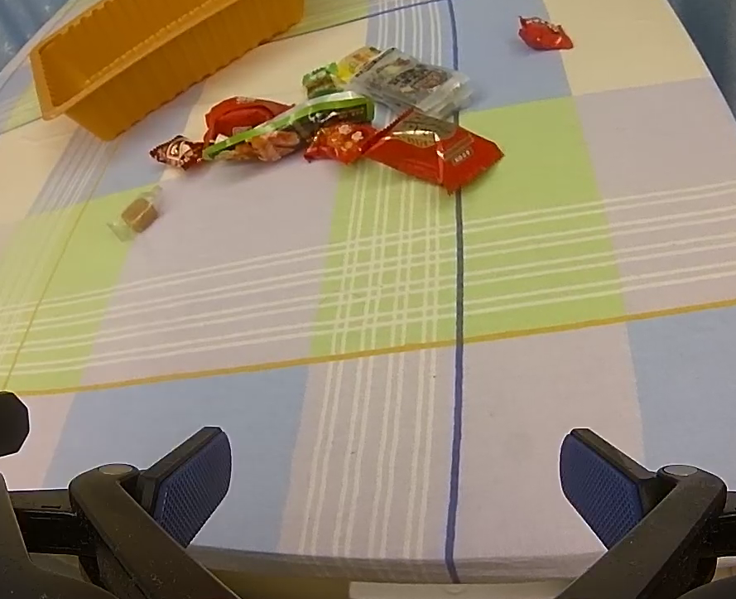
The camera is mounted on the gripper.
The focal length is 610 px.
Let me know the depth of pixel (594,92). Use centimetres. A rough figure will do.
36 centimetres.
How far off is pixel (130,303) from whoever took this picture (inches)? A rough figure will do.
14 inches.
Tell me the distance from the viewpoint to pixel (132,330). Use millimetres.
350 millimetres.
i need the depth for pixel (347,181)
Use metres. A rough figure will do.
0.37 metres.
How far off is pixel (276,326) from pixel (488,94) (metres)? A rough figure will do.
0.21 metres.
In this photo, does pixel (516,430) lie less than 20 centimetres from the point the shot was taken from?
No.
